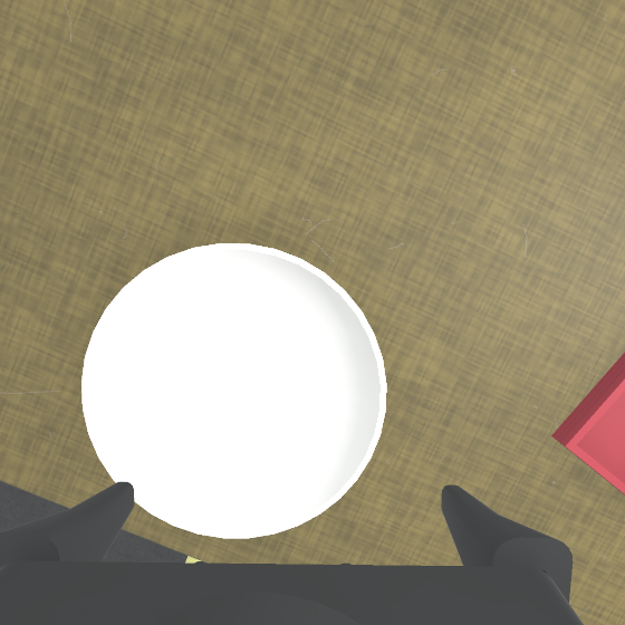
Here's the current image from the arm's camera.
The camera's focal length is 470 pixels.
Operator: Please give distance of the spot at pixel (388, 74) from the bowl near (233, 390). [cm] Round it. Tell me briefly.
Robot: It comes to 18 cm.
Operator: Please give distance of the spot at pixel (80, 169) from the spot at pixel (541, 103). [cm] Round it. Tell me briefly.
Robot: It comes to 24 cm.
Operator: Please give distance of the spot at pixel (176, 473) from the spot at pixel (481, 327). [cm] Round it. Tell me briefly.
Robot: It comes to 18 cm.
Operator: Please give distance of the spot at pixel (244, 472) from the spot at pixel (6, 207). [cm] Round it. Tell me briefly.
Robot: It comes to 19 cm.
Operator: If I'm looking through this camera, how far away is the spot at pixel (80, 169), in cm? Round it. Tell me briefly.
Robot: Close to 24 cm.
